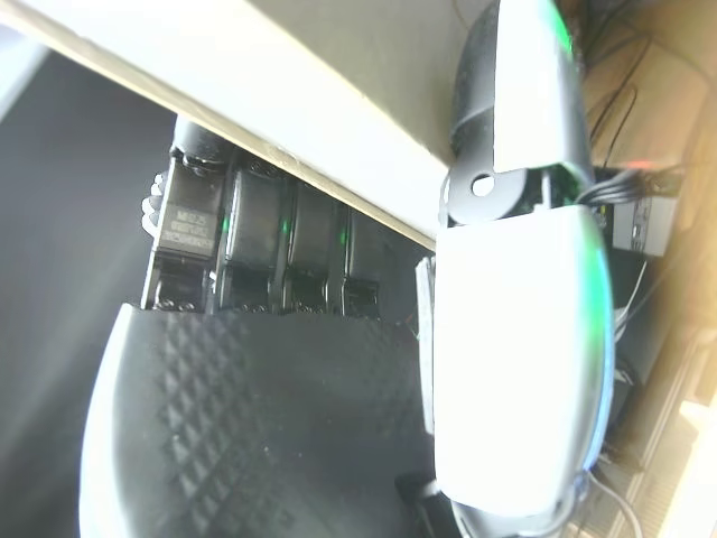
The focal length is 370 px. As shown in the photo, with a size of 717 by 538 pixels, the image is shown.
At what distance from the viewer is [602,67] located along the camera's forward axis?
75.9cm

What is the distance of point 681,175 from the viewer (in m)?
0.610

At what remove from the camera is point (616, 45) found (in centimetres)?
75.4

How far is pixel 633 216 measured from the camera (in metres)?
0.692

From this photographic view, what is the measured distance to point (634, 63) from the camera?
709 millimetres

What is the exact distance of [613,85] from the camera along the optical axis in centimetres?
72.3

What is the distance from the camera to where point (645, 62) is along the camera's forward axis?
0.692 metres

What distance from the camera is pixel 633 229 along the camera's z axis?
719mm

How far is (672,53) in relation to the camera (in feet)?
2.198
